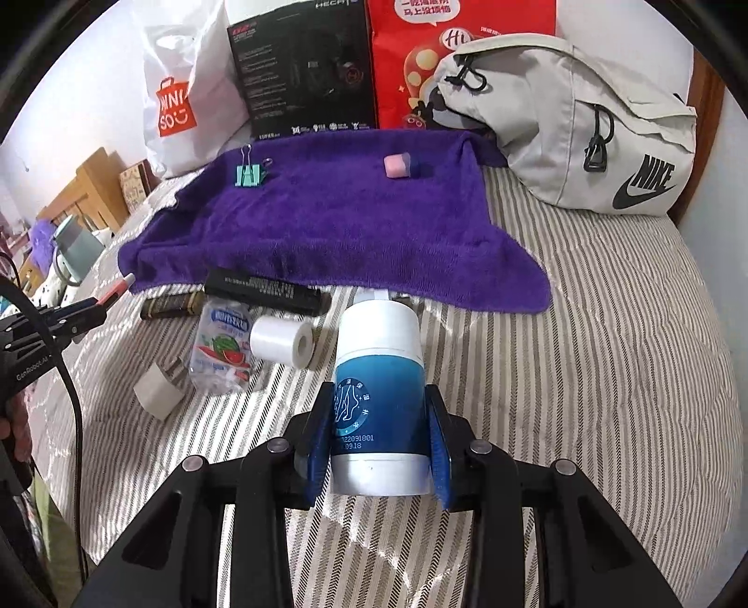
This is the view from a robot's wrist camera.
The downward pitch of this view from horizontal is 54°.
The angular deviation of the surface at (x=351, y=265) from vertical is 5°.
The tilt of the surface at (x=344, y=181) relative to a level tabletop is 1°.
